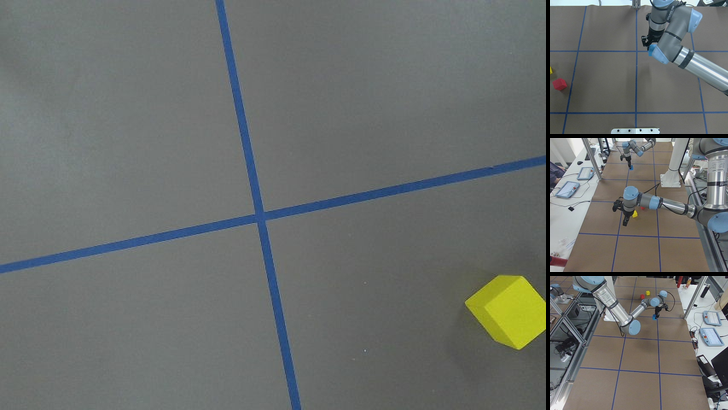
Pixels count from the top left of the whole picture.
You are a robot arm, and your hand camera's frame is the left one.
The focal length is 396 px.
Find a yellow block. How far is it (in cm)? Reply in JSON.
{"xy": [505, 310], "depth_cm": 37.7}
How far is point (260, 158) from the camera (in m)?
0.465
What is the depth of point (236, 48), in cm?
48.4
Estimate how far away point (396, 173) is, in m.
0.453
